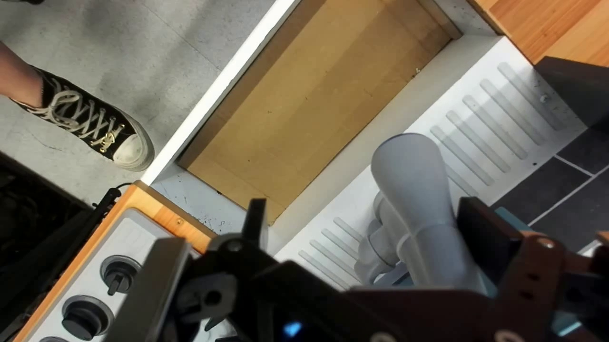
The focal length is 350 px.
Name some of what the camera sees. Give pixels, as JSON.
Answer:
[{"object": "spout", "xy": [414, 190]}]

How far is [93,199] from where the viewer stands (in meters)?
1.001

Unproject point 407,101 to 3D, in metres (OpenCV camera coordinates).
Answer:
(0.109, -0.074, 0.368)

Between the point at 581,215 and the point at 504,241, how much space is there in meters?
0.195

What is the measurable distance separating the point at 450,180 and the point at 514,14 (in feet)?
0.491

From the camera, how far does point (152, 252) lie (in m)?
0.106

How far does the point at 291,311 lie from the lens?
82 millimetres

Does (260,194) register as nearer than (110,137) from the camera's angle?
Yes

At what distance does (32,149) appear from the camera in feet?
3.143

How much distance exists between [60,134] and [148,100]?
26.9cm

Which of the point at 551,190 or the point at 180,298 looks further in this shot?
the point at 551,190

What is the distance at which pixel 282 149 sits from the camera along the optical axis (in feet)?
1.404

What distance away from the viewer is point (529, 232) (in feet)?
0.838

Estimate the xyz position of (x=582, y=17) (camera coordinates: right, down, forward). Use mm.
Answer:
(221, -123, 278)

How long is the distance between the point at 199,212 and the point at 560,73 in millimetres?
357

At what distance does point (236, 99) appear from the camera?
40.1 centimetres

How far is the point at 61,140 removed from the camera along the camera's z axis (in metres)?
0.947

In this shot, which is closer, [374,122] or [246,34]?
[374,122]
